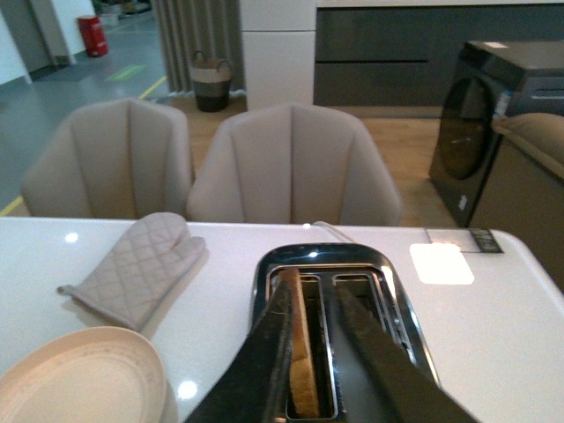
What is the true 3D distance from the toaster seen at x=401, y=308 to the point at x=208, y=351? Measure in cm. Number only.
30.1
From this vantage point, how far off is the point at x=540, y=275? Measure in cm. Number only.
62.8
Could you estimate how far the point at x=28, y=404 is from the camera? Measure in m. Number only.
0.436
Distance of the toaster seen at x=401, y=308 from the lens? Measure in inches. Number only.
13.1
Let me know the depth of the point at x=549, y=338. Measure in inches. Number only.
20.7
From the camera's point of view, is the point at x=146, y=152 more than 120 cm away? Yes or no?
no
